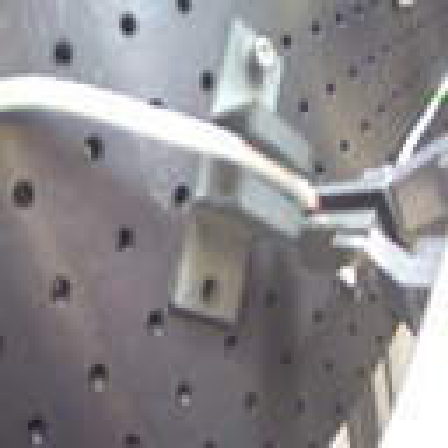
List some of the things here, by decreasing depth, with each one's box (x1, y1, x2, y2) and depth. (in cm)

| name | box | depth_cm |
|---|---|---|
| white cable | [396, 77, 448, 168] | 22.7 |
| metal screw | [252, 38, 276, 74] | 14.5 |
| white cable | [0, 77, 318, 210] | 8.8 |

